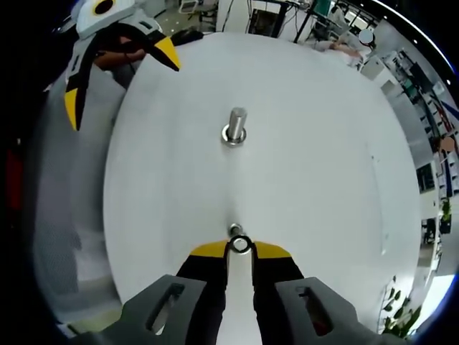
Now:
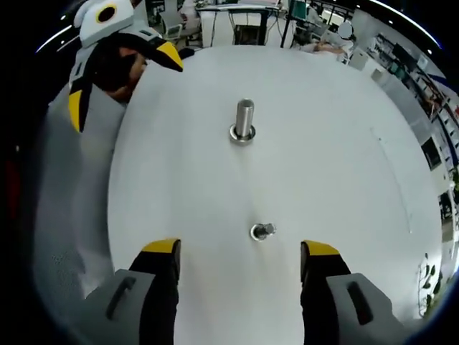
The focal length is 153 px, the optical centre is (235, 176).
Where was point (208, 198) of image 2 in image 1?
[194, 196]
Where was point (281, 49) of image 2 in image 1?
[293, 45]
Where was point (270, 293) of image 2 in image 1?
[239, 286]
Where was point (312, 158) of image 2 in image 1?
[298, 168]
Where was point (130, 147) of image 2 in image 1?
[127, 136]
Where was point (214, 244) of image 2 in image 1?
[195, 237]
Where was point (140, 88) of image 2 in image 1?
[141, 73]
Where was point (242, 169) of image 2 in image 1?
[228, 171]
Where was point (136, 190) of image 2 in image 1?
[130, 180]
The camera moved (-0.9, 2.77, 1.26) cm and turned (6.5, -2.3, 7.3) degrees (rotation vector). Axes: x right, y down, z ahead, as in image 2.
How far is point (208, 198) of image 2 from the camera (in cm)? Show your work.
In image 1: (194, 196)
Lens distortion: small
Corrected for the turn = (194, 196) rotated by (-6.5, 2.3, -7.3) degrees = (204, 218)
Parallax in y = 218 - 198 = 20 px
Pixels from centre = 218 - 176 = 42 px
Depth = (focal length × move down - pixels from centre × move ahead) / parallax = (153 × 2.77 - 42 × 1.26) / 20 = (423.81 - 52.92) / 20 = 370.89 / 20 = 18.5 cm
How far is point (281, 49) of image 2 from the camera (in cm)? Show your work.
In image 1: (293, 45)
Lens distortion: too large to triangulate
Depth by eye ≈ 41.1 cm
